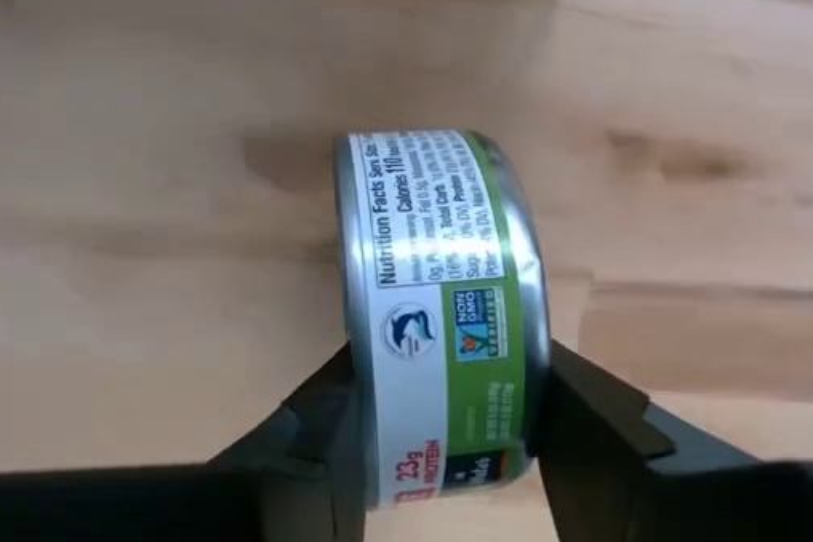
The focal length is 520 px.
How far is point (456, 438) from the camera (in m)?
0.092
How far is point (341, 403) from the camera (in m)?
0.075
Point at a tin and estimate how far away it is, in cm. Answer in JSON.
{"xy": [437, 288], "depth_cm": 8.9}
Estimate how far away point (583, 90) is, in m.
0.160
